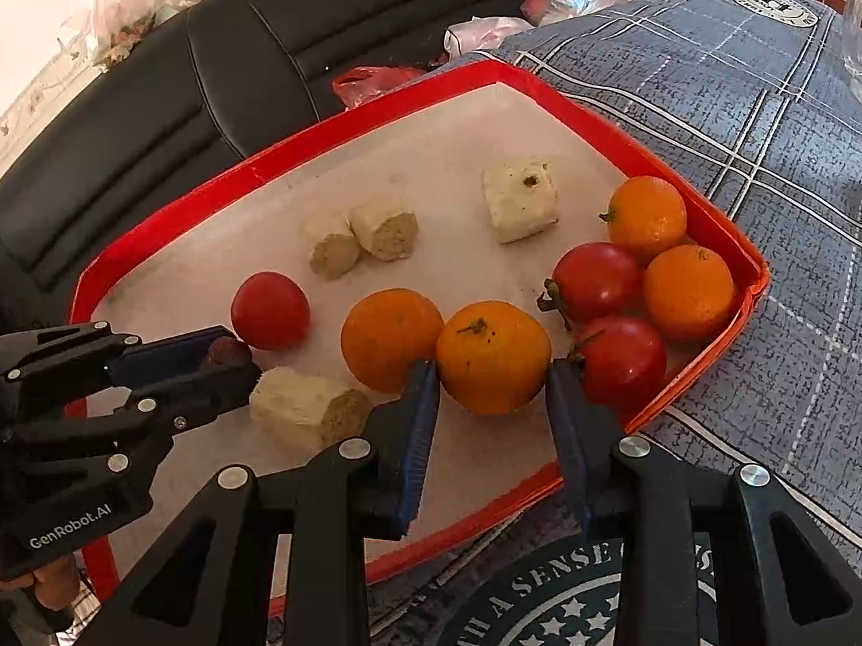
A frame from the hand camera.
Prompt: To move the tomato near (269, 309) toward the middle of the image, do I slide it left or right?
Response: right

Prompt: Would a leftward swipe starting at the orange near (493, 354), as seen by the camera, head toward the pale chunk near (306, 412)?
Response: yes

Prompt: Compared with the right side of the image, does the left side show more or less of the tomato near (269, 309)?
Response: more

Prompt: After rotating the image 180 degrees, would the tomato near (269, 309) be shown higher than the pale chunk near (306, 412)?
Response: no

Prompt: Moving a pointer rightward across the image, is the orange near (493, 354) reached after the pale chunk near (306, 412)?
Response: yes

